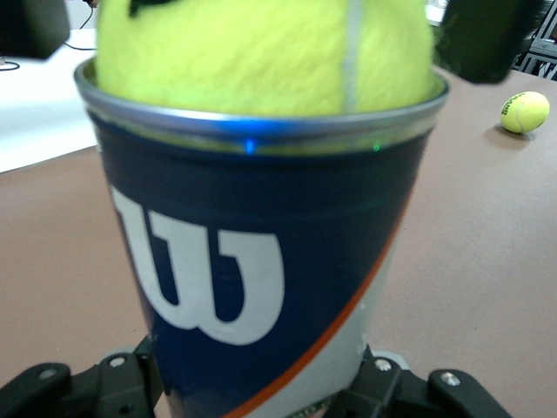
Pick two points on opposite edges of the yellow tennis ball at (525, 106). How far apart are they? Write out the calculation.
Real span ≈ 6.7 cm
Opposite edges: (525, 92), (525, 132)
Span in the image = 132 - 92 = 40 px
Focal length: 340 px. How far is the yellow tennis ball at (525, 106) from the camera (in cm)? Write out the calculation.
Depth = focal length · real span / span in the image = 340 · 6.7 / 40 = 57.0 cm
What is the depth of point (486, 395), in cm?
9.1
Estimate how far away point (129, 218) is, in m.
0.070
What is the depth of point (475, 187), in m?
0.438
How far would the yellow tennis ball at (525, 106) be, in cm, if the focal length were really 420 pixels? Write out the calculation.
Depth = focal length · real span / span in the image = 420 · 6.7 / 40 = 70.3 cm
